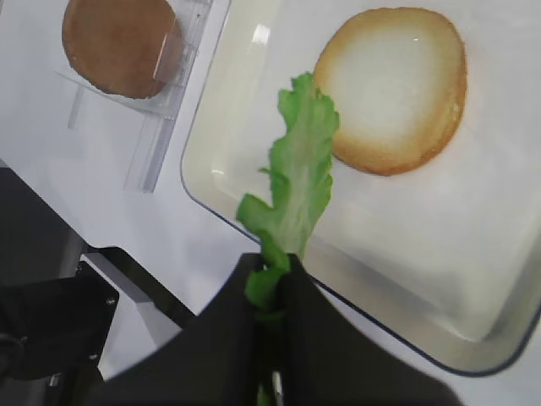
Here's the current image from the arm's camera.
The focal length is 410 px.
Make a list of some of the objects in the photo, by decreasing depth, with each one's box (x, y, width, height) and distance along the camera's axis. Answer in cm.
clear plastic holder: [57, 0, 155, 193], 36.0 cm
brown round patty: [62, 0, 118, 99], 32.4 cm
bread bun: [314, 8, 153, 167], 23.4 cm
white tray: [182, 0, 359, 373], 23.0 cm

